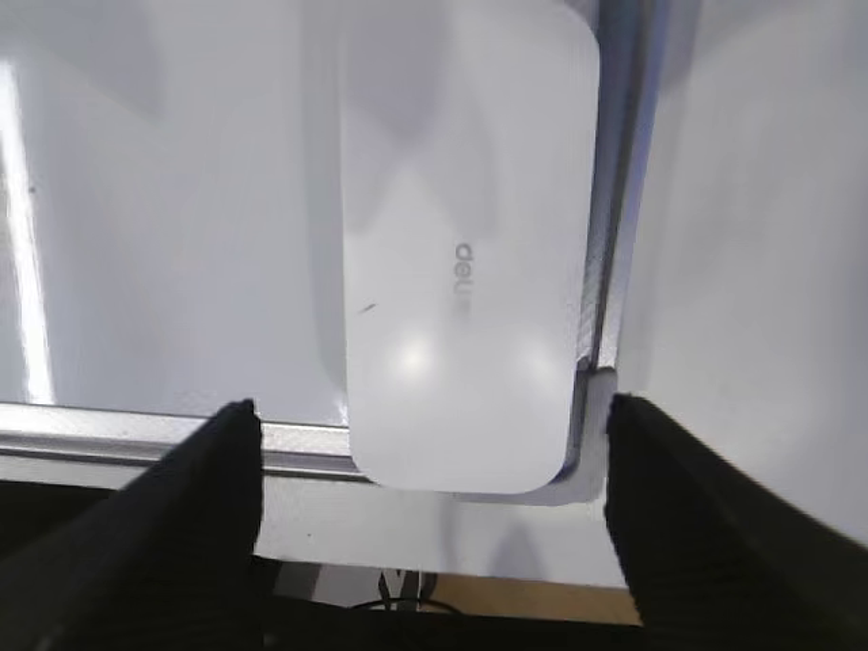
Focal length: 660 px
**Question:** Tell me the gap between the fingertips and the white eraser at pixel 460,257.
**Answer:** 2.3 inches

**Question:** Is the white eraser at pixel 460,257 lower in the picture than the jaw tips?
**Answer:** no

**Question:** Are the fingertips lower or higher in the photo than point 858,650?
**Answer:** higher

